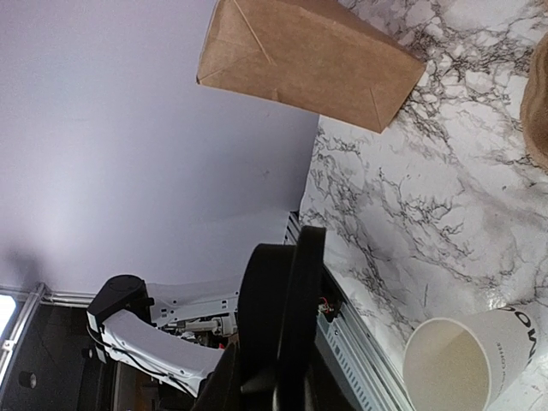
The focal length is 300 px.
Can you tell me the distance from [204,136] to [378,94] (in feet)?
1.358

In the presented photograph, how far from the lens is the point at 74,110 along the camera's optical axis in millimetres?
532

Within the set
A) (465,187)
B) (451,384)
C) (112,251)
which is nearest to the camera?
(451,384)

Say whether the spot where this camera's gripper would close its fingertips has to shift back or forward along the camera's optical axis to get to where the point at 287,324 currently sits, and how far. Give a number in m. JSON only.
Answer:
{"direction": "back", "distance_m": 0.020}

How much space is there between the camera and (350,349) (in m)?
0.458

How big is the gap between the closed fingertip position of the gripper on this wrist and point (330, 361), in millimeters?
513

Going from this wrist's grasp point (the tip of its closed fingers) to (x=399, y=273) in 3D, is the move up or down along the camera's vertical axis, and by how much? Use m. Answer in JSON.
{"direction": "down", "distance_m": 0.042}

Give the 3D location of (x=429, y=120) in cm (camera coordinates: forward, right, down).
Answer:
(31.4, 19.8, -10.1)

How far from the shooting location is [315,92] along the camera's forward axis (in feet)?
1.084

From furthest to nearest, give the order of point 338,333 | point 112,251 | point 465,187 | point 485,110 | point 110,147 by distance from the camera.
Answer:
point 112,251, point 110,147, point 338,333, point 465,187, point 485,110

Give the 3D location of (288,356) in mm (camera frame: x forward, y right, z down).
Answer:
(71, 6, 41)

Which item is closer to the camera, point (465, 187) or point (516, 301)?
point (516, 301)

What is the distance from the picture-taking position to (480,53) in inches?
8.94

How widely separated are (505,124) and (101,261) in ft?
2.836

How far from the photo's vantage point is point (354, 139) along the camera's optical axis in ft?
1.576

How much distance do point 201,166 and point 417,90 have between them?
1.607 feet

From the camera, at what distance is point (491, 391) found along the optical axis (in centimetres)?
11.6

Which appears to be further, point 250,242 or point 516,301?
point 250,242

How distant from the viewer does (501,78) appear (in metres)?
0.208

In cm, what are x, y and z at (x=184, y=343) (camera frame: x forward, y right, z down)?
(32.7, -10.2, 17.3)

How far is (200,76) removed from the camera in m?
0.297

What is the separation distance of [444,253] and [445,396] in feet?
0.543

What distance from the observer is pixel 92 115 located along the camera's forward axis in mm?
550

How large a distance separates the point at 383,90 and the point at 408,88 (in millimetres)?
37

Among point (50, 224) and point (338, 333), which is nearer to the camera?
point (338, 333)

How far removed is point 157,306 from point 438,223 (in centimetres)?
41.0

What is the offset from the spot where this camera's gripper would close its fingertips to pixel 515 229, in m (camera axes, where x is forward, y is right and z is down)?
(0.109, 0.225, -0.028)
